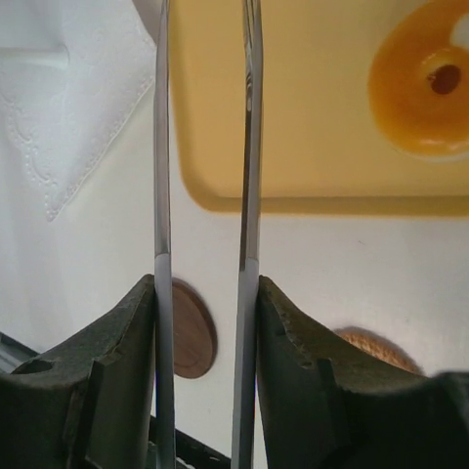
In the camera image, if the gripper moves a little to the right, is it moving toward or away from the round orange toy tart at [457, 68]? toward
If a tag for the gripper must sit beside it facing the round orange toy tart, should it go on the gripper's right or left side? right
